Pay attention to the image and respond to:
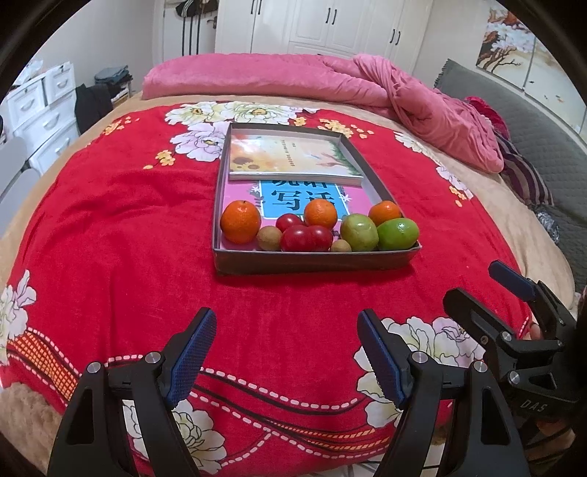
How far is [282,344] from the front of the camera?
0.586 feet

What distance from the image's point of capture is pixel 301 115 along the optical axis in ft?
1.548

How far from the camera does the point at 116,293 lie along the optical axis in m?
0.169

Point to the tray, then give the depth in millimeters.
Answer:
[315,262], 212 millimeters

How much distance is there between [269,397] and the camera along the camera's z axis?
151mm

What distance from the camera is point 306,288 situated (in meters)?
0.213

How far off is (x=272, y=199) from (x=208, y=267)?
12.3cm

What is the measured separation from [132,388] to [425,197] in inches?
17.74

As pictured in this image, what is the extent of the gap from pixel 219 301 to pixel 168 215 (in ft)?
0.438

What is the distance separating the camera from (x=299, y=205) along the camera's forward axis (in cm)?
28.0

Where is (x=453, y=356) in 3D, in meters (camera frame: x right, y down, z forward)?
(0.183, 0.117, 0.183)

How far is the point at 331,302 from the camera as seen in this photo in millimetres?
209

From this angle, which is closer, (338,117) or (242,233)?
(242,233)

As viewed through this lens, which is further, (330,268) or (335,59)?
(335,59)

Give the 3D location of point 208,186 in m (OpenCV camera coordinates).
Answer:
(-0.107, -0.085, 0.276)

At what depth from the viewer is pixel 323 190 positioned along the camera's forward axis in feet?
1.013

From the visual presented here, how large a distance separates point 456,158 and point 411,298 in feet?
2.348
